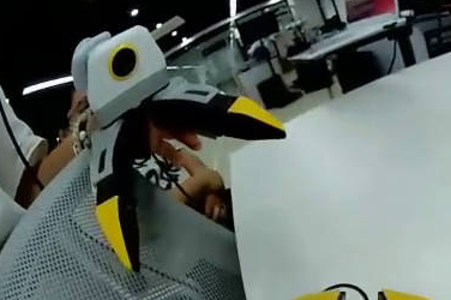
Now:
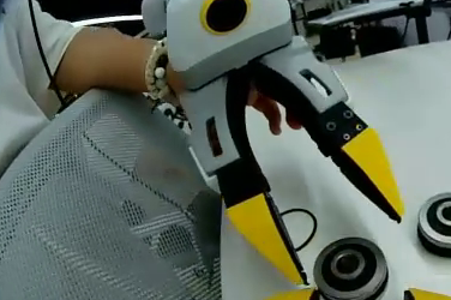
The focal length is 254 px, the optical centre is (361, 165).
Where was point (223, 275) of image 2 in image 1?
out of view
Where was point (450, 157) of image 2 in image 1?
out of view
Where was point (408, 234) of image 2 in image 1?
out of view
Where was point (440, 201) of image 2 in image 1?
out of view
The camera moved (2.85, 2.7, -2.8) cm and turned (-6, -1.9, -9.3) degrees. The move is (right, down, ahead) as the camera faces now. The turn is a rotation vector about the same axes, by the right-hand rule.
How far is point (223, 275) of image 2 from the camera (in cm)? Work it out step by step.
Same point in image 1: out of view, so can't triangulate
Depth ~ 15.7 cm
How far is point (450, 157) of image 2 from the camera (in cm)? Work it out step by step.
Same point in image 1: out of view, so can't triangulate
Depth ~ 21.8 cm
